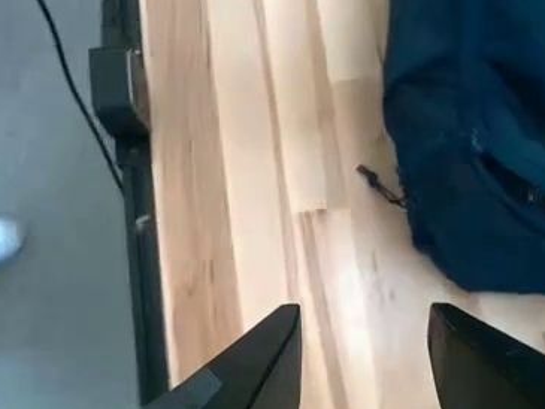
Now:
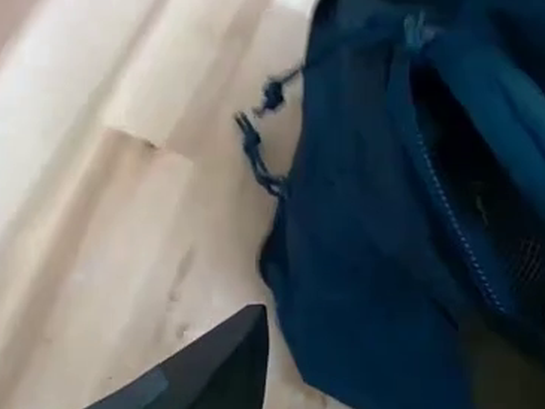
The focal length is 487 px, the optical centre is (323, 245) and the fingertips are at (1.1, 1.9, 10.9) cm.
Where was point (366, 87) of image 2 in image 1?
[462, 169]
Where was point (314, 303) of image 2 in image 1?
[457, 255]
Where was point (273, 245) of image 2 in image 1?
[418, 233]
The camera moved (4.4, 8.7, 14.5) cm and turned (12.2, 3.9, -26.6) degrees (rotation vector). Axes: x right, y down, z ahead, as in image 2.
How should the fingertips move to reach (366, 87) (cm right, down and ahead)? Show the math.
Match in image 1: (462, 169)
Lens distortion: small
With the camera's turn undone = (462, 169) rotated by (-12.2, -3.9, 26.6) degrees = (424, 332)
Shift in y = 332 - 87 = 245 px
Pixels from centre = 332 - 245 = 87 px
Depth = (focal length · move down - pixels from centre · move ahead) / shift = (487 · 8.7 - 87 · 14.5) / 245 = (4236.9 - 1261.5) / 245 = 2975.4 / 245 = 12.1 cm
Right of the camera = (x - centre x) · depth / focal length = (366 - 323) · 12.1 / 487 = 1.1 cm
Down from the camera = (y - centre y) · depth / focal length = (87 - 245) · 12.1 / 487 = -3.9 cm
Offset = (right, down, depth) - fingertips = (1.1, -3.9, 12.1) - (1.1, 1.9, 10.9) = (0.0, -5.8, 1.2) cm
Between the fingers? no
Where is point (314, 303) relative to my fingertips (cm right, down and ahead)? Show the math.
Match in image 1: (457, 255)
Lens distortion: small
With the camera's turn undone = (457, 255) rotated by (-12.2, -3.9, 26.6) degrees = (384, 410)
Shift in y = 410 - 303 = 107 px
Pixels from centre = 410 - 245 = 165 px
Depth = (focal length · move down - pixels from centre · move ahead) / shift = (487 · 8.7 - 165 · 14.5) / 107 = (4236.9 - 2392.5) / 107 = 1844.4 / 107 = 17.2 cm
Right of the camera = (x - centre x) · depth / focal length = (314 - 323) · 17.2 / 487 = -0.3 cm
Down from the camera = (y - centre y) · depth / focal length = (303 - 245) · 17.2 / 487 = 2.0 cm
Offset = (right, down, depth) - fingertips = (-0.3, 2.0, 17.2) - (1.1, 1.9, 10.9) = (-1.4, 0.1, 6.3) cm
Between the fingers? no
